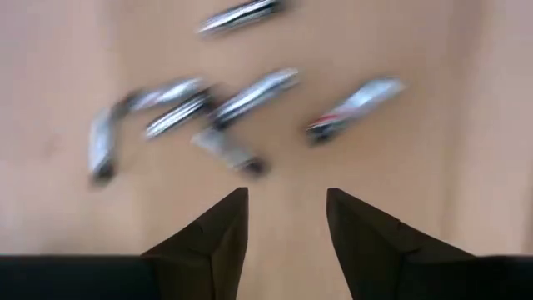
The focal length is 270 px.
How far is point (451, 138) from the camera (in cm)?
14.8
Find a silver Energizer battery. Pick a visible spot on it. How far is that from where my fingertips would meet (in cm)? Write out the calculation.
Where the fingertips would meet: pixel (293, 200), depth ~ 11.0 cm
Silver Energizer battery: pixel (380, 88), depth ~ 14.2 cm
Ahead = object depth - fingertip depth = 14.2 - 11.0 = 3.2 cm
Right of the fingertips ~ 4.9 cm
Down from the fingertips ~ -5.3 cm
Distance = sqrt(ahead**2 + right**2 + down**2) = sqrt(3.2**2 + 4.9**2 + (-5.3)**2) = 7.9 cm
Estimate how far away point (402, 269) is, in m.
0.06
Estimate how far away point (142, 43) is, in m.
0.15
